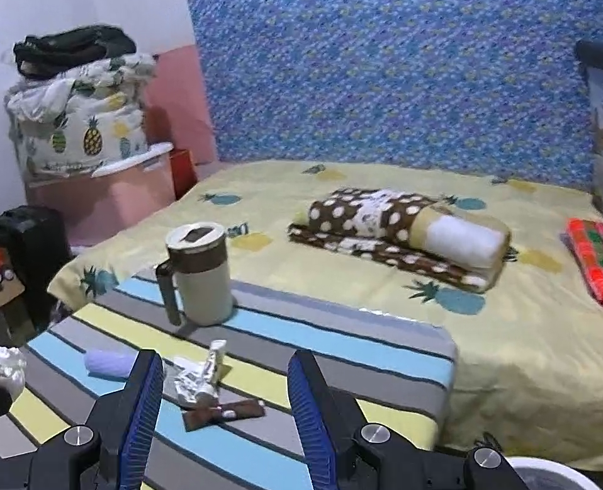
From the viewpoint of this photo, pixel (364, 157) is 1.515 m away.
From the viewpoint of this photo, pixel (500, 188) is 1.250 m away.
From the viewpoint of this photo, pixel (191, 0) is 1.461 m away.
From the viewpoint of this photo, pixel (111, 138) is 1.170 m away.
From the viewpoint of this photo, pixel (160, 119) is 1.766 m away.
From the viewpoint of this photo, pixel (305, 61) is 1.432 m away.
